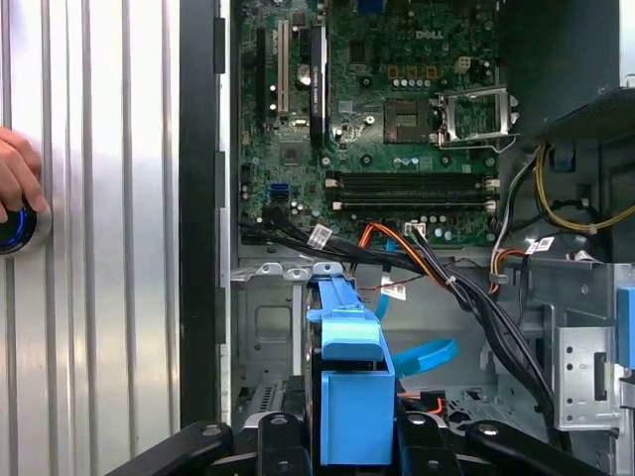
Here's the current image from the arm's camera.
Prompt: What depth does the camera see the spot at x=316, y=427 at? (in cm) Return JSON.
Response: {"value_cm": 11.5}

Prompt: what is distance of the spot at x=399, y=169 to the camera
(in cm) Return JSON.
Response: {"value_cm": 37.4}

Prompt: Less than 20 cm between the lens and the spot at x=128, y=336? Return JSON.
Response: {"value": false}

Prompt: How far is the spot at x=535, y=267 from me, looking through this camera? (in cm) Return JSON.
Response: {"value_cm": 30.8}

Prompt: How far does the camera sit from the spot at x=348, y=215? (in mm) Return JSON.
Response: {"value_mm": 370}

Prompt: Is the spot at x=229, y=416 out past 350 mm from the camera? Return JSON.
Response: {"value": false}

